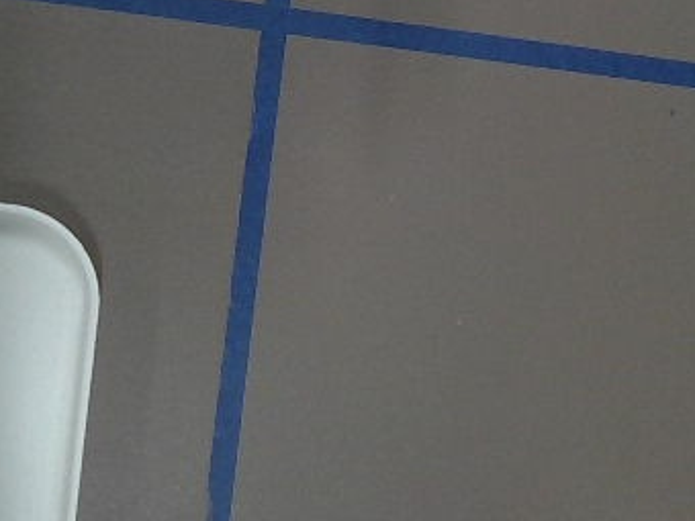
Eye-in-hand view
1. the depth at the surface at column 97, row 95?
Approximately 0.34 metres
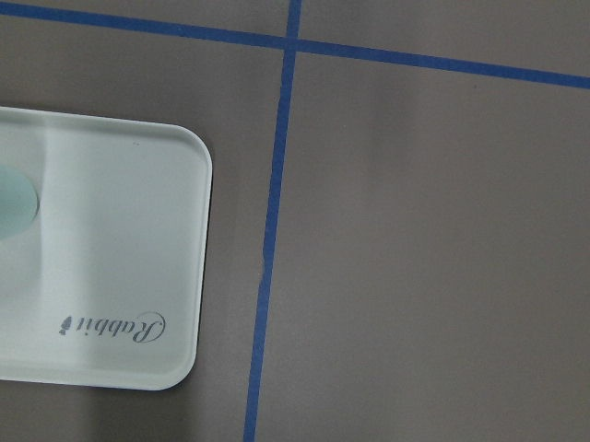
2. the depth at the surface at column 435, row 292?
Approximately 0.38 metres
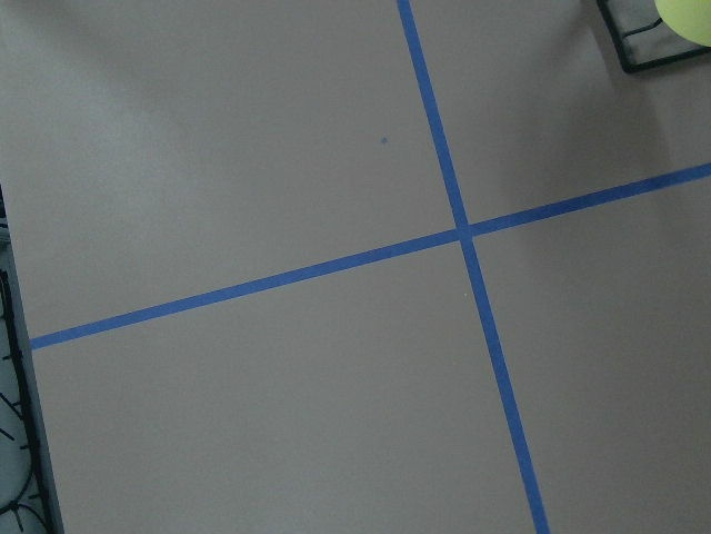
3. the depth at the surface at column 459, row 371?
Approximately 0.41 metres
